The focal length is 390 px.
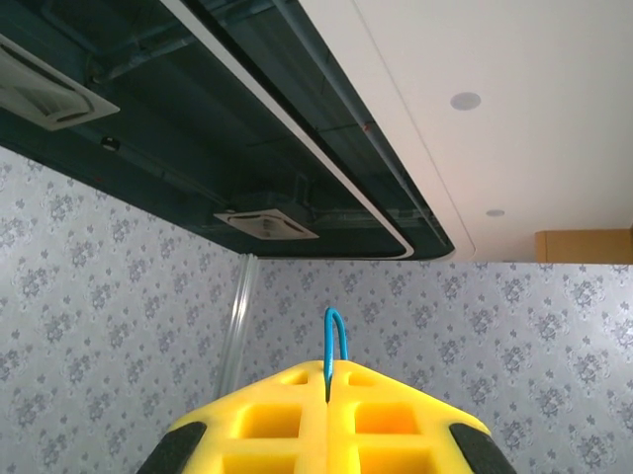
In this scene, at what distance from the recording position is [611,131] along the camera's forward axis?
1962 mm

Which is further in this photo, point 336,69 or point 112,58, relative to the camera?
point 112,58

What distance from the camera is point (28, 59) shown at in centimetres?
218.4

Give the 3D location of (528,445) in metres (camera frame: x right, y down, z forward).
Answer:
(0.359, 0.361, 0.664)

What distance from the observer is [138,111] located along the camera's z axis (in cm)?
340.9

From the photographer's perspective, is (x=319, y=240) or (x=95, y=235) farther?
(x=319, y=240)

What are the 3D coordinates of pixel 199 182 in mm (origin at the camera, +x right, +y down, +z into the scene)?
(-1246, -567, 3958)

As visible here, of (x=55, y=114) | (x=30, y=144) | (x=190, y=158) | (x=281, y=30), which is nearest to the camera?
(x=281, y=30)

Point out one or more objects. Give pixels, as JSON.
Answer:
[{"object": "blue cable", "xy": [329, 341]}]

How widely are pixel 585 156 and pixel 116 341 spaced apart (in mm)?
2490

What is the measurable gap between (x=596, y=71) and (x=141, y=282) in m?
1.912

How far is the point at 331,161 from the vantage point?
2675mm

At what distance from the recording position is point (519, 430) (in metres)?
0.677

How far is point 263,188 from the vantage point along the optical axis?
420.8 centimetres

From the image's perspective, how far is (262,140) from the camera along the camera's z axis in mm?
3655

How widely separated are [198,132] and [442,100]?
251.6 centimetres

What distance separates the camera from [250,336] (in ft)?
3.263

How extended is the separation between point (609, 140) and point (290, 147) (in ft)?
8.159
